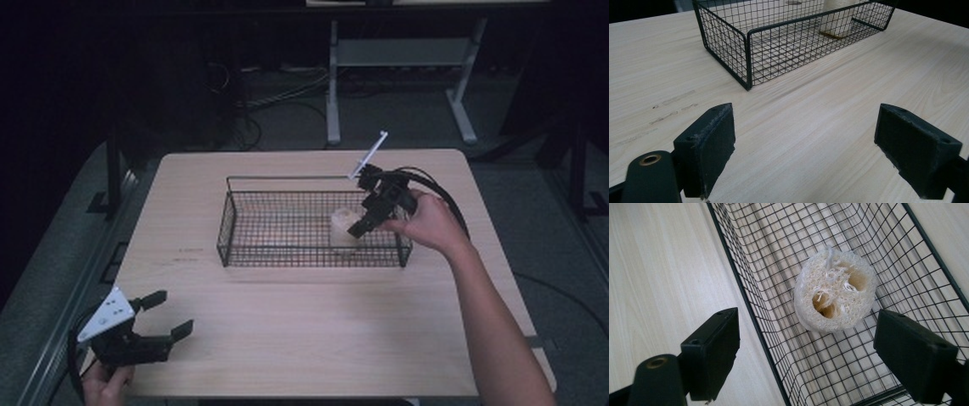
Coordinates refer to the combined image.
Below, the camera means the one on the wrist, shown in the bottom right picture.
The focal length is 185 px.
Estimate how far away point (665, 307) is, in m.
0.238
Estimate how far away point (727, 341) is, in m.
0.081
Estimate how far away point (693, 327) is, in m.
0.230
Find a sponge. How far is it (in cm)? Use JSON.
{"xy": [835, 290], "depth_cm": 13.7}
